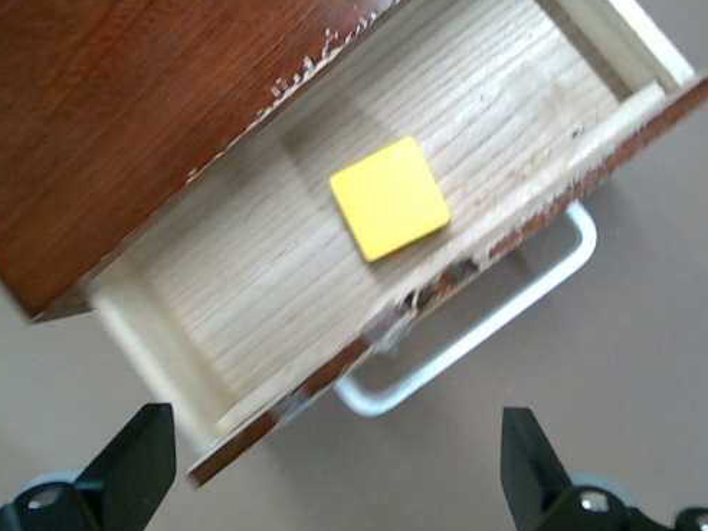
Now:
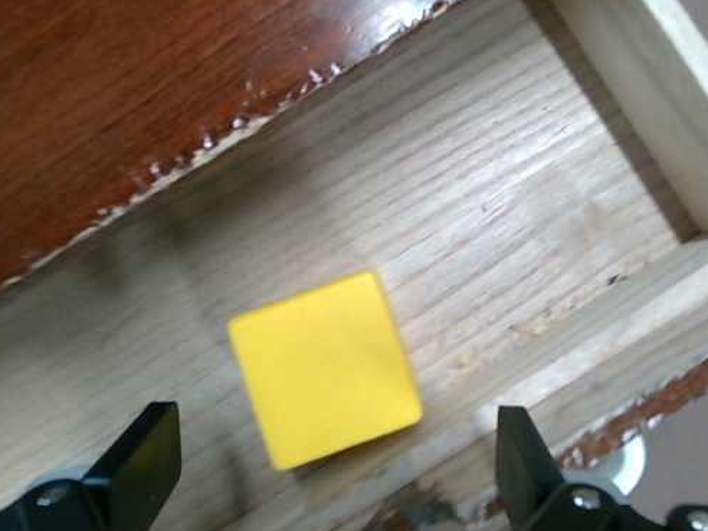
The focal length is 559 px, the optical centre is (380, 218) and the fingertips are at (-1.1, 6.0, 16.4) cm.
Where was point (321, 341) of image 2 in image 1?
[385, 180]
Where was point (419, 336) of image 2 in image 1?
[449, 187]
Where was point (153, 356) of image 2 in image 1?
[279, 222]
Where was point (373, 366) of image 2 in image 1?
[418, 191]
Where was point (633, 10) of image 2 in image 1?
out of view
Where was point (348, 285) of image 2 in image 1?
[399, 144]
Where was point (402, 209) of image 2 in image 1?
[427, 106]
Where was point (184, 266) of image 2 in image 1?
[292, 162]
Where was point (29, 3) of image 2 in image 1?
[202, 5]
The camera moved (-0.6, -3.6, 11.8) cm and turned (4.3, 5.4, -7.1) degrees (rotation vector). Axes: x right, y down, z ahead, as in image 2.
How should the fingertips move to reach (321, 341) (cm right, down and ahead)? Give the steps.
Match in image 1: (385, 180)
Lens distortion: small
Without the rotation = (385, 180) rotated by (-4.3, -5.4, 7.1) degrees = (334, 220)
Parallax in y = 220 - 341 = -121 px
Pixels from centre = 220 - 218 = 2 px
Depth = (focal length × move down - pixels from centre × move ahead) / parallax = (559 × (-3.6) - 2 × 11.8) / (-121) = (-2012.4 - 23.6) / (-121) = -2036 / (-121) = 16.8 cm
Right of the camera = (x - centre x) × depth / focal length = (321 - 380) × 16.8 / 559 = -1.8 cm
Down from the camera = (y - centre y) × depth / focal length = (341 - 218) × 16.8 / 559 = 3.7 cm
From the fingertips = (right, down, depth) - fingertips = (-1.8, 3.7, 16.8) - (-1.1, 6.0, 16.4) = (-0.7, -2.3, 0.4) cm
Would closing now pinch that exact spot? no
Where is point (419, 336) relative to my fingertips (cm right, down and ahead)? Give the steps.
Match in image 1: (449, 187)
Lens distortion: small
Without the rotation = (449, 187) rotated by (-4.3, -5.4, 7.1) degrees = (397, 234)
Parallax in y = 234 - 336 = -102 px
Pixels from centre = 234 - 218 = 16 px
Depth = (focal length × move down - pixels from centre × move ahead) / parallax = (559 × (-3.6) - 16 × 11.8) / (-102) = (-2012.4 - 188.8) / (-102) = -2201.2 / (-102) = 21.6 cm
Right of the camera = (x - centre x) × depth / focal length = (419 - 380) × 21.6 / 559 = 1.5 cm
Down from the camera = (y - centre y) × depth / focal length = (336 - 218) × 21.6 / 559 = 4.6 cm
From the fingertips = (right, down, depth) - fingertips = (1.5, 4.6, 21.6) - (-1.1, 6.0, 16.4) = (2.6, -1.4, 5.2) cm
Would closing now pinch that exact spot? no
